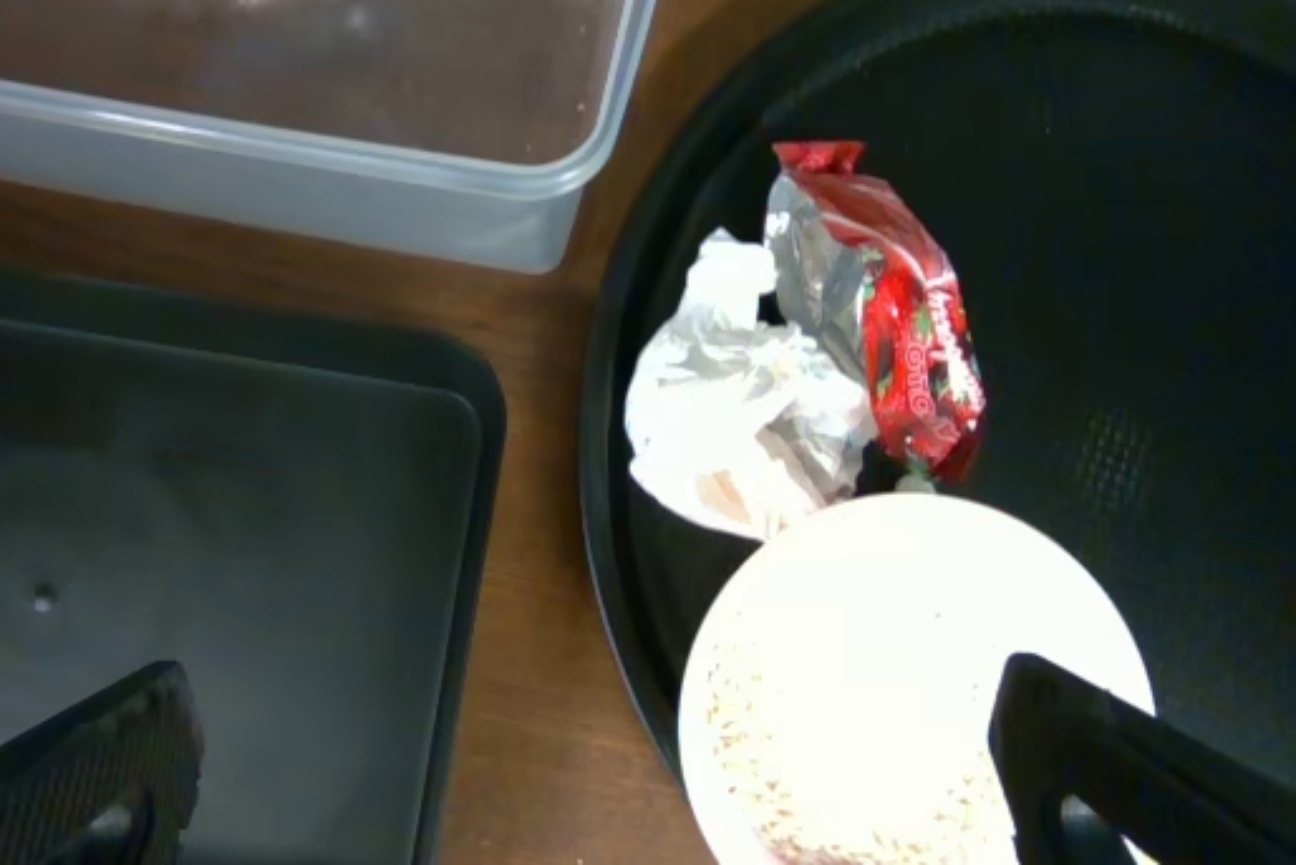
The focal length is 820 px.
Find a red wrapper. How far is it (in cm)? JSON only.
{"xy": [921, 374], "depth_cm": 23.5}
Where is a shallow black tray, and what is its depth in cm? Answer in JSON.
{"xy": [1123, 112], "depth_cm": 29.6}
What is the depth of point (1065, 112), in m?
0.295
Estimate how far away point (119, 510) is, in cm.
25.5
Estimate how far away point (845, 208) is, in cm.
24.4
